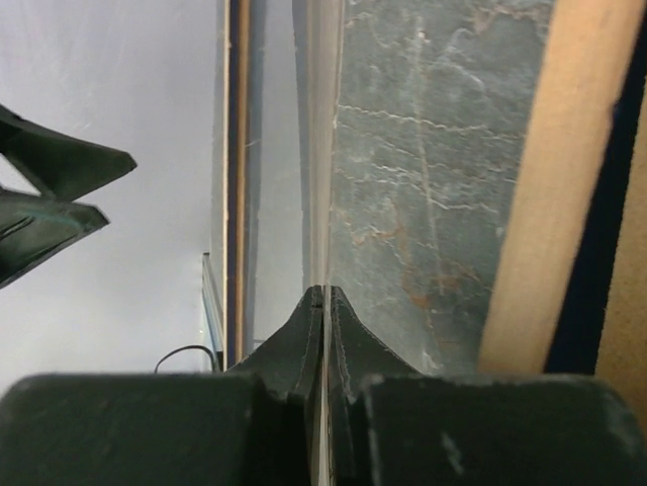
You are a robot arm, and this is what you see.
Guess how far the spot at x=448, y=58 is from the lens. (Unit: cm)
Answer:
12.4 cm
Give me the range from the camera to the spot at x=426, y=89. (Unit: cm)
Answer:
13.4 cm
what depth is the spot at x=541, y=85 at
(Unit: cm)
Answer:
7.3 cm
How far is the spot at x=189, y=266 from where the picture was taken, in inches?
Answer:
29.3 in
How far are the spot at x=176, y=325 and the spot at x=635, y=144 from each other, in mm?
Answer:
807 mm
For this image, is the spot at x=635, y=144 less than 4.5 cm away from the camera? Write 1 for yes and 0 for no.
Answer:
0
